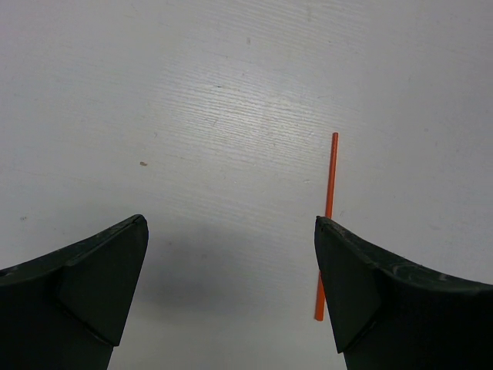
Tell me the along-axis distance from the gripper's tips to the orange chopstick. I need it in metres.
0.113

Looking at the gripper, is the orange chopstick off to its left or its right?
right

